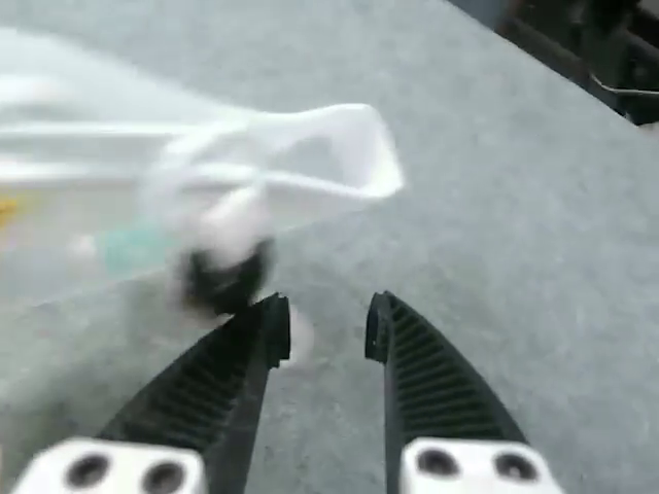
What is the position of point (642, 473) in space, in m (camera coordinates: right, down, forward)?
(0.220, 0.161, 0.322)

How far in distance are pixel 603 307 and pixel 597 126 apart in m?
0.168

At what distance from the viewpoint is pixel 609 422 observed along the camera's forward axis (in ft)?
1.083

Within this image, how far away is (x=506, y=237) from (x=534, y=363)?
97mm

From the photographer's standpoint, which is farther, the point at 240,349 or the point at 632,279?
the point at 632,279

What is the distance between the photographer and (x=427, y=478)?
0.070 metres

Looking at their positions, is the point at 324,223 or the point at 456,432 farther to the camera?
the point at 324,223

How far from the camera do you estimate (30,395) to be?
0.283 m

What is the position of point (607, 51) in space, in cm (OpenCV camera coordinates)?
(79.4, -53.6, 131.6)

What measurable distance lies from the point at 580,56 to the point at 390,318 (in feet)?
4.807

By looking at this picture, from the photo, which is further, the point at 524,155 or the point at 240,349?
the point at 524,155

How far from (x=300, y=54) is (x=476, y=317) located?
259 millimetres

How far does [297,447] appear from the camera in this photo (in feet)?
0.976

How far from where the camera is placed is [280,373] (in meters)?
0.310

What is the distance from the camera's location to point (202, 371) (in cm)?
10.0

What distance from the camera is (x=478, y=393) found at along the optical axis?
9.2 cm

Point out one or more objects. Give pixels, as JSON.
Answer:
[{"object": "pouch", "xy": [308, 166]}]

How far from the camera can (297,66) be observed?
0.396 metres
